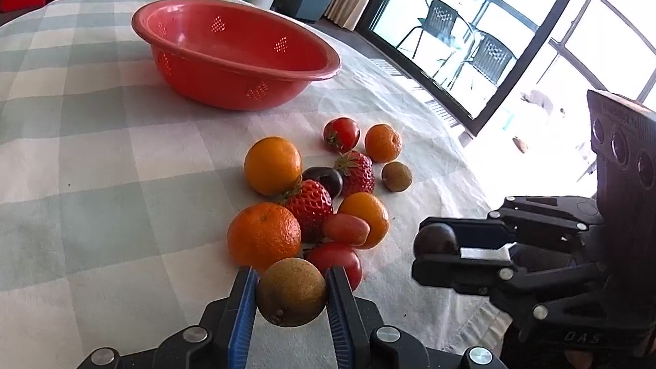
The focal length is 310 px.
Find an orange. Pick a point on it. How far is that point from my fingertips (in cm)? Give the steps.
Where the fingertips would meet: at (289, 277), depth ≈ 13.1 cm
Orange: at (362, 204), depth ≈ 20.4 cm
Forward = object depth - fingertip depth = 20.4 - 13.1 = 7.3 cm
Right of the fingertips ≈ 4.9 cm
Down from the fingertips ≈ -3.0 cm
Straight-line distance = √(forward² + right² + down²) = √(7.3² + 4.9² + (-3.0)²) = 9.3 cm
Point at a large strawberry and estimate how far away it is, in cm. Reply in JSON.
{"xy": [354, 166], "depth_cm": 23.5}
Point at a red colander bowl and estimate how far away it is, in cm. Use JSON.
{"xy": [265, 55], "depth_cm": 33.9}
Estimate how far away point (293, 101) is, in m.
0.33
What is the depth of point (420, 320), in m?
0.19
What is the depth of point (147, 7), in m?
0.24
